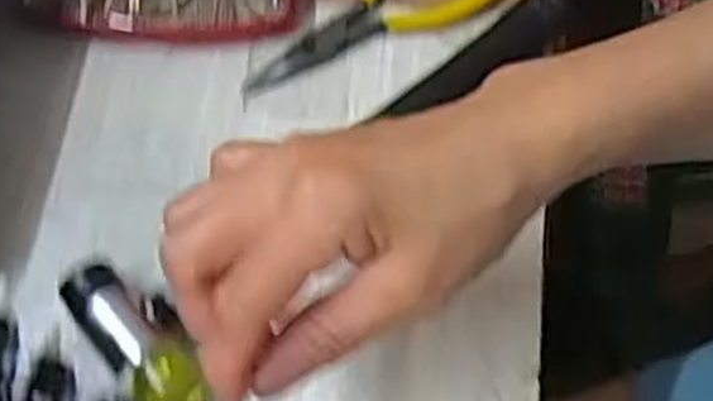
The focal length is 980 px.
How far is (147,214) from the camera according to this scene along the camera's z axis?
0.396 m

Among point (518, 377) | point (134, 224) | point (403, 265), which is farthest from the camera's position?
point (134, 224)

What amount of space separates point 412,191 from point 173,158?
166mm

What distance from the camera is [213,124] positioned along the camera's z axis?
0.414 m

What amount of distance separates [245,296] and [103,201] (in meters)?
0.151

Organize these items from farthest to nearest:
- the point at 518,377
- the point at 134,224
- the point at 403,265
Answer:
1. the point at 134,224
2. the point at 518,377
3. the point at 403,265

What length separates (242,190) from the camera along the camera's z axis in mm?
290

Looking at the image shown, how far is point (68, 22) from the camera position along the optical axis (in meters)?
0.431

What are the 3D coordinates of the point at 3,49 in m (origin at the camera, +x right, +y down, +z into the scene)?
(-0.153, -0.066, 0.434)

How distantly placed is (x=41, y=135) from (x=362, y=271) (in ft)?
0.654

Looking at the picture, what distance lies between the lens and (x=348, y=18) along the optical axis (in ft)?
1.390

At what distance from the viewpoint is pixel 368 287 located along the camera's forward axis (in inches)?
10.69

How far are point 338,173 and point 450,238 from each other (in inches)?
1.41

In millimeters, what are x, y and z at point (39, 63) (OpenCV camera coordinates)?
(-137, -59, 431)

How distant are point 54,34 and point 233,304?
0.216 m

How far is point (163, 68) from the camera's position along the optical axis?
429mm

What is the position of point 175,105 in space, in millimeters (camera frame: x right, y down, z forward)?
(-77, -40, 420)

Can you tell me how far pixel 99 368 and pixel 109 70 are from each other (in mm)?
136

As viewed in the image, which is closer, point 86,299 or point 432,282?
point 432,282

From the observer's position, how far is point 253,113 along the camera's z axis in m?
0.415

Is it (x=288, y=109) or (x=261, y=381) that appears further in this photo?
(x=288, y=109)

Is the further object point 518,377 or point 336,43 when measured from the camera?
point 336,43

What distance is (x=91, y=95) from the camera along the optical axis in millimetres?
424
